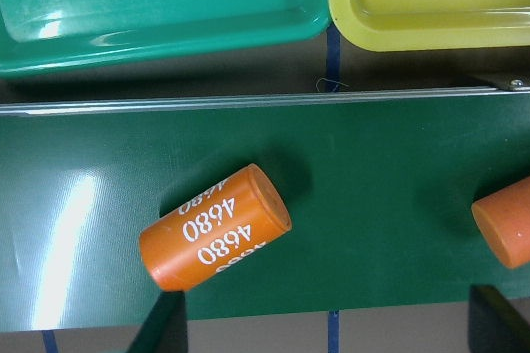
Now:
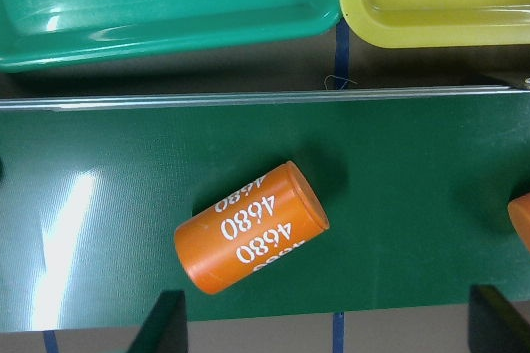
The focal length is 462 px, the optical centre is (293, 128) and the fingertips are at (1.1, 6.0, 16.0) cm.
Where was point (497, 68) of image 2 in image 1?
[485, 70]
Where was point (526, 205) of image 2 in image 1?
[487, 207]
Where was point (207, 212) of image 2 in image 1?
[171, 215]
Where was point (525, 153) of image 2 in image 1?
[488, 155]
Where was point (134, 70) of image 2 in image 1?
[130, 74]
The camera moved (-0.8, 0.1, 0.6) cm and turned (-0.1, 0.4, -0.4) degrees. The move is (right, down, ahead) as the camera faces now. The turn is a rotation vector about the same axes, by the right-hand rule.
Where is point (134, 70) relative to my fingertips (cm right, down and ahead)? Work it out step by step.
In image 1: (130, 74)
Lens distortion: small
With the camera's turn undone = (130, 74) rotated by (0.1, -0.4, 0.4) degrees = (127, 72)
Disparity in x = 127 - 134 = -7 px, too small to triangulate
Depth by eye ≈ 33.0 cm
Right of the camera = (x - centre x) * depth / focal length = (134 - 293) * 33.0 / 462 = -11.4 cm
Down from the camera = (y - centre y) * depth / focal length = (70 - 128) * 33.0 / 462 = -4.1 cm
Offset = (right, down, depth) - fingertips = (-11.4, -4.1, 33.0) - (1.1, 6.0, 16.0) = (-12.5, -10.1, 17.0) cm
Between the fingers? no
